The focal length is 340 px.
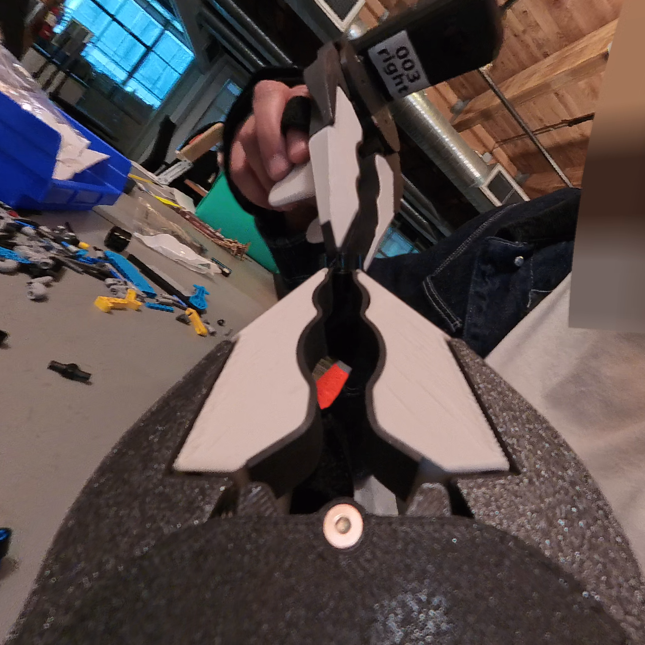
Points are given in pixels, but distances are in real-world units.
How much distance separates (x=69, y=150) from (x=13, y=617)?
1.702ft

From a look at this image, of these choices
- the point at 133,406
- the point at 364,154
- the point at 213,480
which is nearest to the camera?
the point at 213,480

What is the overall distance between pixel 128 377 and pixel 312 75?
0.824ft

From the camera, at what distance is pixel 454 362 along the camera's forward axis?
8.5cm

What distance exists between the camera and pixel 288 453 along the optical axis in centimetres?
7.0

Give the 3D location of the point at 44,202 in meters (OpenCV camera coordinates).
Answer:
(-0.311, -0.138, 0.405)

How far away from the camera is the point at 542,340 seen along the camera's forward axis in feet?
0.83

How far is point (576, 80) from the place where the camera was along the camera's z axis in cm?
236.1

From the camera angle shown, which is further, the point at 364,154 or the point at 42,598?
the point at 364,154

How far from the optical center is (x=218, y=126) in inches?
55.79

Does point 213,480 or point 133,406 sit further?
point 133,406

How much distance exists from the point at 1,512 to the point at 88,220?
0.47m

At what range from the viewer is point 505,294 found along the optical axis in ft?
0.91

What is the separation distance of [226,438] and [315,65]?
0.19 metres

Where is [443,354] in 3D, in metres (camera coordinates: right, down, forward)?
(0.032, 0.008, 0.088)

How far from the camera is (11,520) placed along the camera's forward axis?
158 mm

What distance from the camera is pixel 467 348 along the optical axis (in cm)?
8.9

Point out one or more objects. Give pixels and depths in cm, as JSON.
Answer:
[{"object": "blue bin", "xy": [6, 144], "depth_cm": 36.7}, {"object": "worktop", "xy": [50, 426], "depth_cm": 20.6}]
